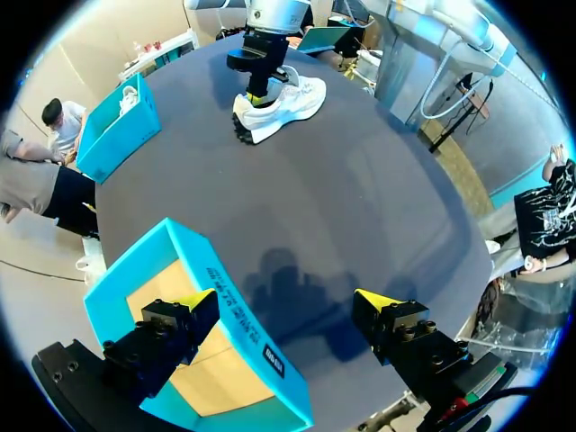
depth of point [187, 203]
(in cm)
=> Its depth is about 38.8 cm.
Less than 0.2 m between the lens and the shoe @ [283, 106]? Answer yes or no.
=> No.
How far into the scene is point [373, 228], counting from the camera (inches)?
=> That's 14.6 in.
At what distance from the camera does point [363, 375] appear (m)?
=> Close to 0.281 m.
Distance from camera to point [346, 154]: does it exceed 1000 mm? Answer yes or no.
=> No.
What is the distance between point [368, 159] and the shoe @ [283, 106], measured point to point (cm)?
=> ~23.8 cm
